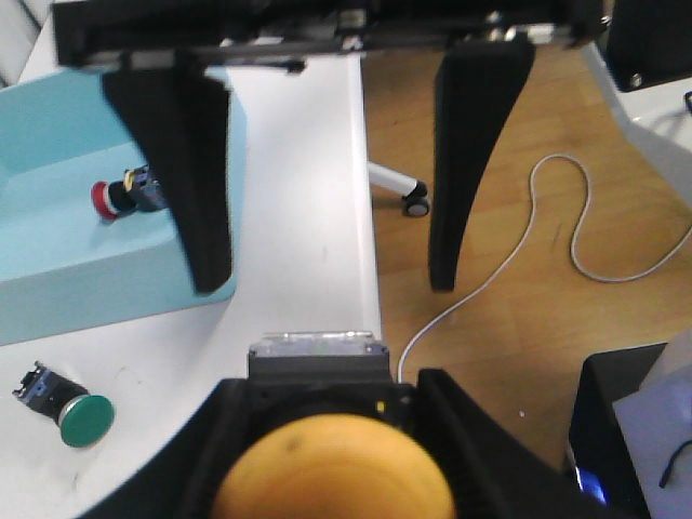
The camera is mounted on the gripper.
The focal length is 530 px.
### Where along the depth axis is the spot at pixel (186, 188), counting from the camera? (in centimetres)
16.4cm

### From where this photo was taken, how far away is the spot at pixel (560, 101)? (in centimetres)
138.1cm

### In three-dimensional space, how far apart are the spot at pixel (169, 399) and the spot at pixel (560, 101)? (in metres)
1.304m

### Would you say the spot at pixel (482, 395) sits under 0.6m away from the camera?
No

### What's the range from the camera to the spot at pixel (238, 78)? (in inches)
21.1in

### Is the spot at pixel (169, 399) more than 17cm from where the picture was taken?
Yes

